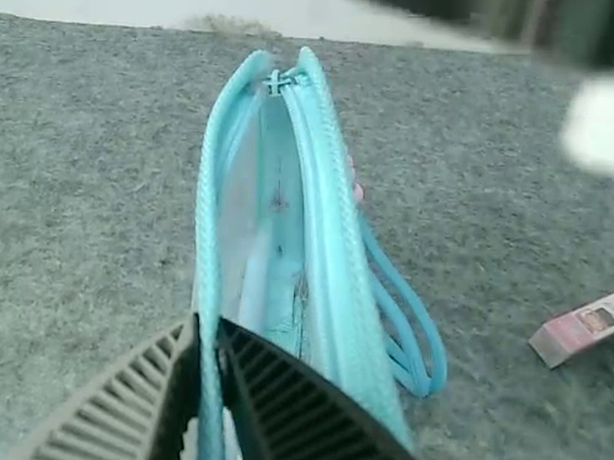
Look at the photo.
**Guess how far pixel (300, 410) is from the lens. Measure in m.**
It's roughly 0.101 m from the lens.

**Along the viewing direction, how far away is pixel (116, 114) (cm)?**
Pixel (116, 114) sits about 45.4 cm away.

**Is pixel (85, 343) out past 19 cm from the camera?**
yes

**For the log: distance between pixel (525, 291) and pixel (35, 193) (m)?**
approx 0.340 m

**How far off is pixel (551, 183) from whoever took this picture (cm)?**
Roughly 46.8 cm from the viewpoint.

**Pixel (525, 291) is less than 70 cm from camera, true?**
yes

